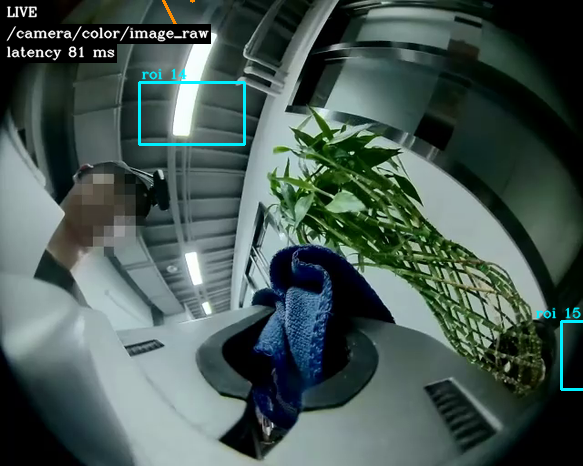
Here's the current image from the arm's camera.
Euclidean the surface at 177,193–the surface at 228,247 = 1.82 m
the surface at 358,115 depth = 0.74 m
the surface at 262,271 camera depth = 2.39 m
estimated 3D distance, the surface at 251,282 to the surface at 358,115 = 3.27 m
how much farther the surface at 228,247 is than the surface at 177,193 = 1.51 m
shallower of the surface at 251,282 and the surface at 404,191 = The surface at 404,191
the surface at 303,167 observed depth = 0.54 m
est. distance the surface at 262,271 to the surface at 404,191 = 2.30 m
